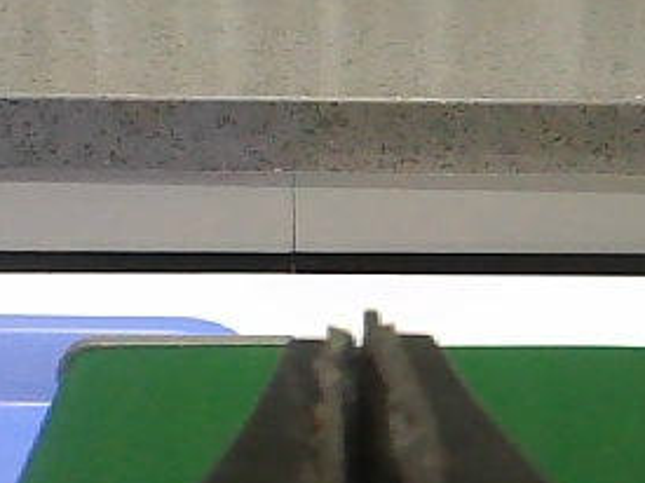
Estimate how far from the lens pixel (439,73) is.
Around 59.3 cm.
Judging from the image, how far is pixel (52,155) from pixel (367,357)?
Estimated: 48.2 cm.
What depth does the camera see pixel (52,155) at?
Around 57.8 cm.
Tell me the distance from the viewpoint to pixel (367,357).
That's 11.9 cm.
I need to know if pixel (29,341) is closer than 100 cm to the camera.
yep
